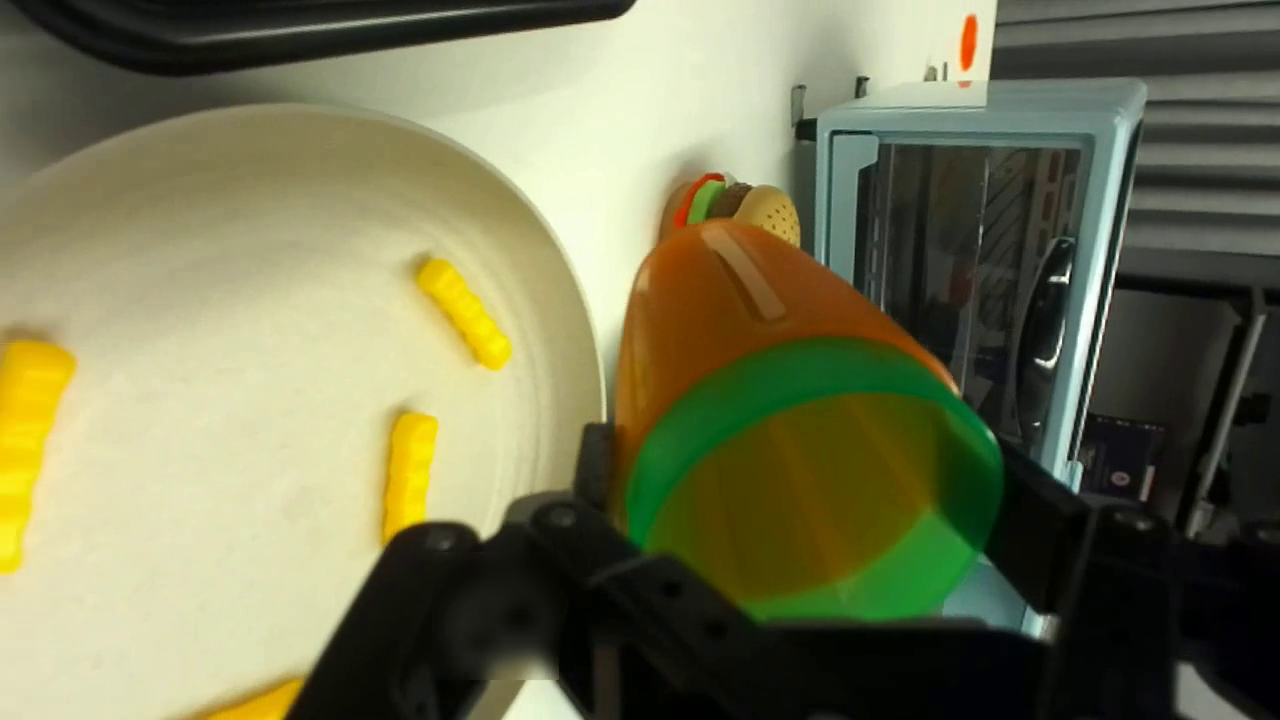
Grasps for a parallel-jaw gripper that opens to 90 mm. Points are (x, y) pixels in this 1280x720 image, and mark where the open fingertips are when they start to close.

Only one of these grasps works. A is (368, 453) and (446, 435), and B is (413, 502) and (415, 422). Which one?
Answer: A

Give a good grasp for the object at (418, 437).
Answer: [[403, 561], [413, 363]]

